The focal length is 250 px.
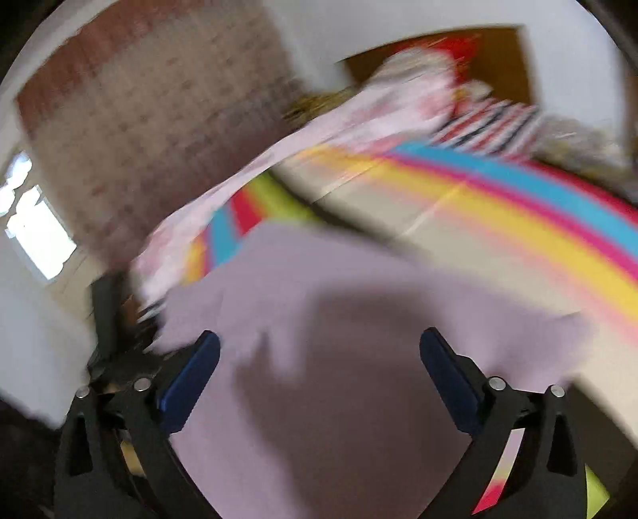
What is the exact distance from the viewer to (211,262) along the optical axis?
0.418m

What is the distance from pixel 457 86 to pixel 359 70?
3.281ft

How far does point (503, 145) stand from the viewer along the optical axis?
0.621m

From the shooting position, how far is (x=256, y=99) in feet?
5.759

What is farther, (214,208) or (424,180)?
(214,208)

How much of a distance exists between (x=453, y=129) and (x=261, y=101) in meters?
1.697

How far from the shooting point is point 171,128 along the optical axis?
1.486 meters

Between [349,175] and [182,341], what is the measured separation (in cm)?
36.2

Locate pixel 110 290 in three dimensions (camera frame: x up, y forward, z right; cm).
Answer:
(-2.9, 20.0, -23.4)

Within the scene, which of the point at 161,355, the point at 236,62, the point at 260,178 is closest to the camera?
the point at 161,355

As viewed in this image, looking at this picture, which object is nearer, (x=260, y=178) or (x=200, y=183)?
(x=260, y=178)

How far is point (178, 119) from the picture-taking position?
1.488m

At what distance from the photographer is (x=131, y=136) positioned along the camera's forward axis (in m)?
1.321

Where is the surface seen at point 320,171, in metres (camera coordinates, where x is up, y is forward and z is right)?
(0.188, 0.471, 0.001)

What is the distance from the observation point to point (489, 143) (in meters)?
0.656

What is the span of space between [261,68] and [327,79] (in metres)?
0.613

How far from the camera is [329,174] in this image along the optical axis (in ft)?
1.451

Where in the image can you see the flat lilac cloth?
[359, 320]
